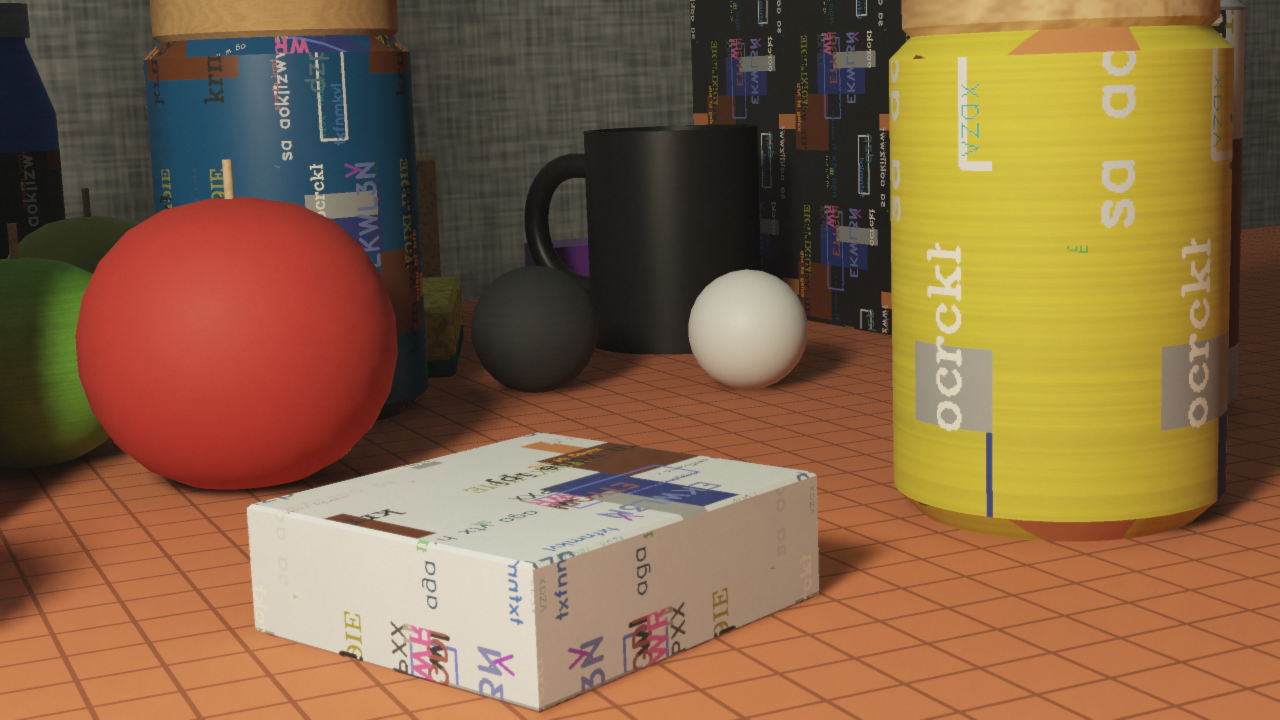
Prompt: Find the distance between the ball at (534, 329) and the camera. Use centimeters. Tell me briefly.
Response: The depth is 57 centimeters.

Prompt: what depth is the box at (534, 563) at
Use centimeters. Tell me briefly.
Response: Roughly 29 centimeters.

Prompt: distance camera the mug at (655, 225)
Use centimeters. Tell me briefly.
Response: 66 centimeters.

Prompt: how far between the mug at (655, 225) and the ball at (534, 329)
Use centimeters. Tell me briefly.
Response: Somewhere around 10 centimeters.

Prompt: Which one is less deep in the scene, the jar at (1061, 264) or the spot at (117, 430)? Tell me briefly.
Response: The closer one is the jar at (1061, 264).

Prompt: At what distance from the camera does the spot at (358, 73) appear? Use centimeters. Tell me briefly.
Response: Close to 53 centimeters.

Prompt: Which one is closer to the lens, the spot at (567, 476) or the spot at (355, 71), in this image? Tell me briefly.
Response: the spot at (567, 476)

